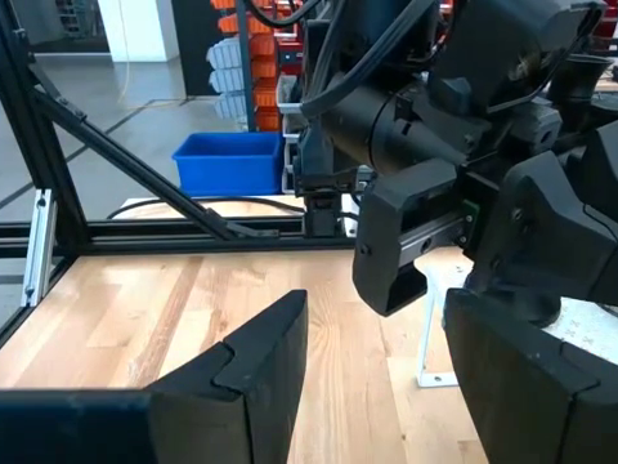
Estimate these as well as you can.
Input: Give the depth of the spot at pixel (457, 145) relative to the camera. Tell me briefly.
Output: Estimated at 0.175 meters.
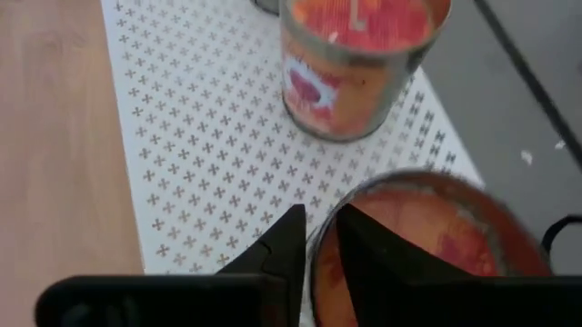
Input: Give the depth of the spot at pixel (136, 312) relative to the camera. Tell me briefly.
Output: Estimated at 0.035 meters.
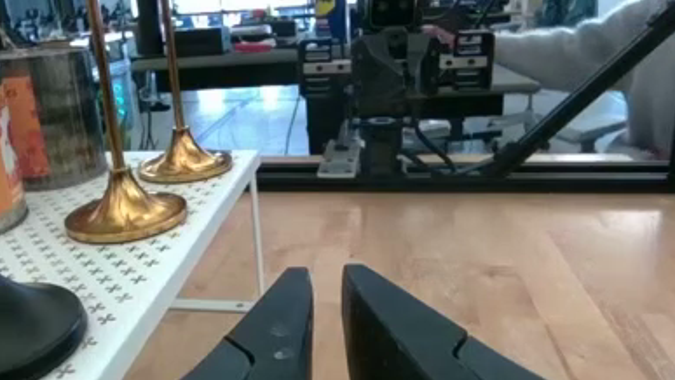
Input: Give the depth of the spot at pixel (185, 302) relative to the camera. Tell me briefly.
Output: Estimated at 0.473 meters.
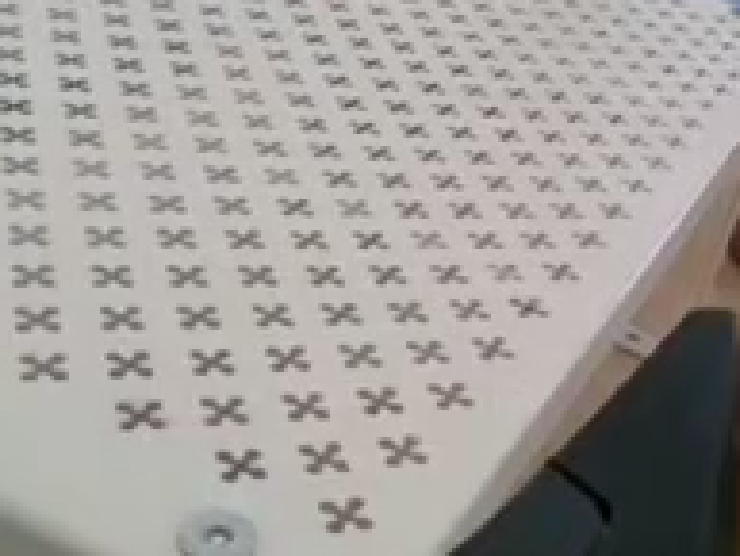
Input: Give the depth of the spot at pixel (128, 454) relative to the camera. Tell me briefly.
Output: Estimated at 0.172 meters.
